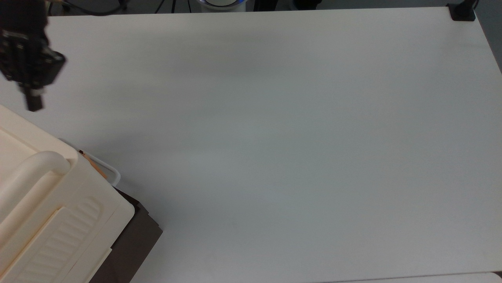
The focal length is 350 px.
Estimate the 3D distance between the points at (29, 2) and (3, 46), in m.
0.081
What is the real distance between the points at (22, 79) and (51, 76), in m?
0.042
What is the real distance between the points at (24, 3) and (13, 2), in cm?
1.2
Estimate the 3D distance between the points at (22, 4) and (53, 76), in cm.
10.5
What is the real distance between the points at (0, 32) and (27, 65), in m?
0.057
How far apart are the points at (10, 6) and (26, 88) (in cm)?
12.0
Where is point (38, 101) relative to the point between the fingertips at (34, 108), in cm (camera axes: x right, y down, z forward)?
1.4, -1.0, -1.3
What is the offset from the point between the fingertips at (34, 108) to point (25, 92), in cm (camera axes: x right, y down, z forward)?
0.0, -2.2, -2.1
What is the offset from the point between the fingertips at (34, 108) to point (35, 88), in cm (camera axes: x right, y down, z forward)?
1.6, -2.7, -2.3
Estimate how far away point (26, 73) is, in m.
0.508
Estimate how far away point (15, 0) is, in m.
0.453
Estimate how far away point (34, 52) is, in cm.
49.3
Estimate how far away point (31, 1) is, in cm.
46.8
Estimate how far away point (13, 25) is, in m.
0.464
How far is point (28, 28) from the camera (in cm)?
47.6
